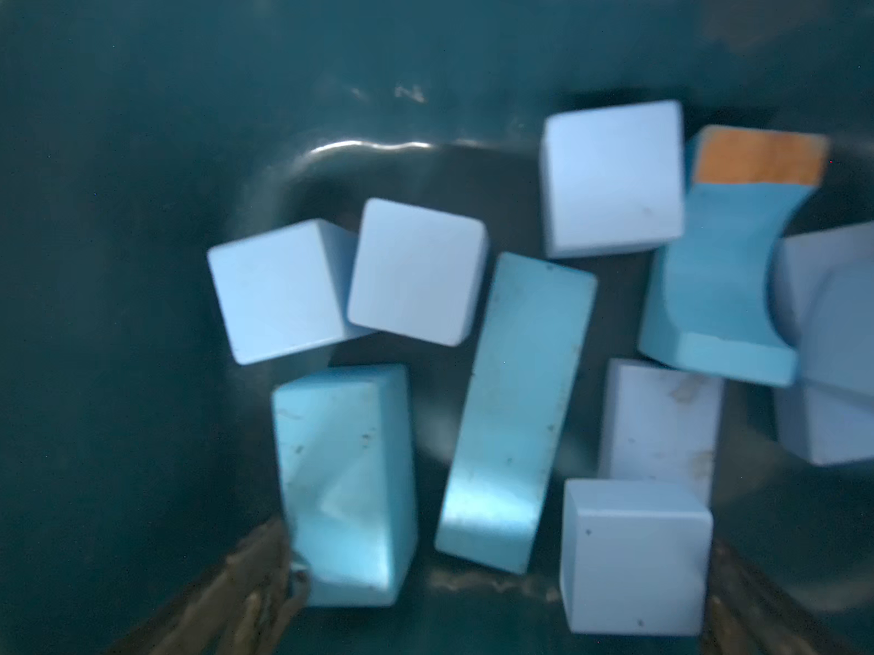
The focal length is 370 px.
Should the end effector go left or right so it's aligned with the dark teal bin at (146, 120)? left
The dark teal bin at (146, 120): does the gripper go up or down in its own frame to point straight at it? up
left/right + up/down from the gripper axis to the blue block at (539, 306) right: 1.5 cm / up: 4.5 cm
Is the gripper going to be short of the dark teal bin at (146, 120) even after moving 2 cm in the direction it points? yes
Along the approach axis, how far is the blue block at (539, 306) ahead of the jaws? 3.6 cm
